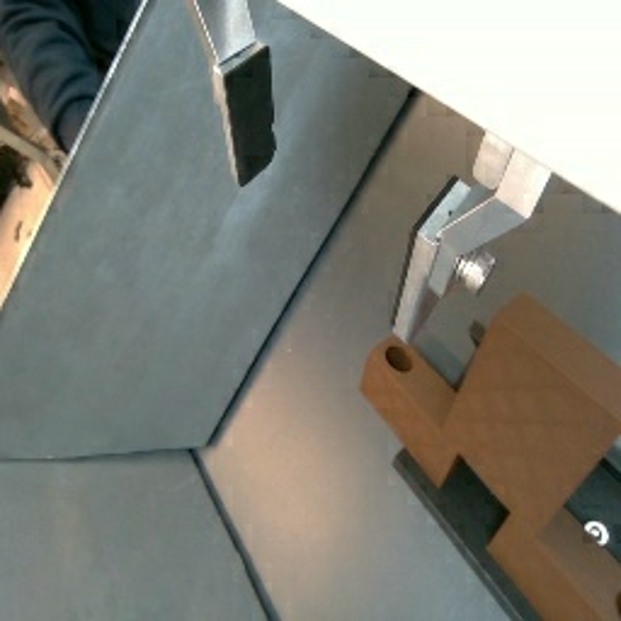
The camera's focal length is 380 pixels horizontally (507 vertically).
Looking through the camera, the point at (292,115) is about 0.324 m away.
The point at (513,340) lies at roughly 0.176 m from the camera.
The point at (403,168) sits 0.325 m from the camera.
The distance between the lens and the point at (64,345) is 0.343 m.
The range from the camera to the point at (154,183) is 0.329 m.
